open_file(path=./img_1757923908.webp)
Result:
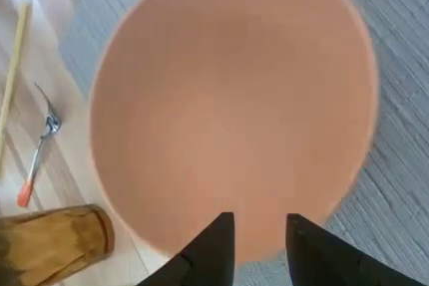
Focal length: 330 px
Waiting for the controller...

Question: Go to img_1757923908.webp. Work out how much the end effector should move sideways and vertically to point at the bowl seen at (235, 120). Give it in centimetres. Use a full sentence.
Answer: Centering the claw on the bowl seen at (235, 120) means moving it 0.8 centimeters to the left and 1.0 centimeters up.

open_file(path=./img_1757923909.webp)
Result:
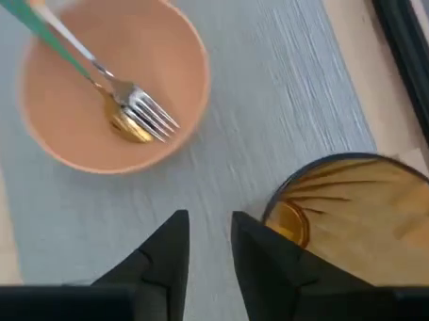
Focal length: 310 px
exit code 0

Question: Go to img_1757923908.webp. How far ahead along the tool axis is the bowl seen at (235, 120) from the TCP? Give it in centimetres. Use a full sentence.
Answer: Moving straight along its axis, the tool tip reaches the level of the bowl seen at (235, 120) after 12.5 centimeters.

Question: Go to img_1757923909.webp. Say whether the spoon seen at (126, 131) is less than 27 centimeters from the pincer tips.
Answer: yes

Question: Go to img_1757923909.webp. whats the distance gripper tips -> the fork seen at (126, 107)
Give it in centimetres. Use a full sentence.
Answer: From the end effector fingertips to the fork seen at (126, 107) it is 20.6 centimeters.

